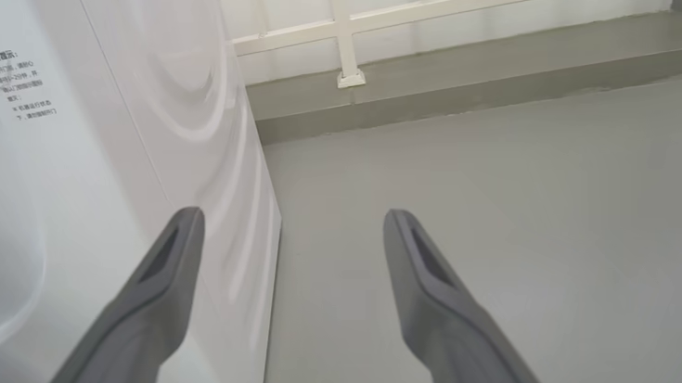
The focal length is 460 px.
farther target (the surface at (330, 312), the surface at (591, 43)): The surface at (591, 43).
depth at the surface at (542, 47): 1.217 m.
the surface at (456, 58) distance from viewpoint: 1.245 m.
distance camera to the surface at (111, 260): 0.345 m.
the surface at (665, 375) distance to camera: 0.559 m.
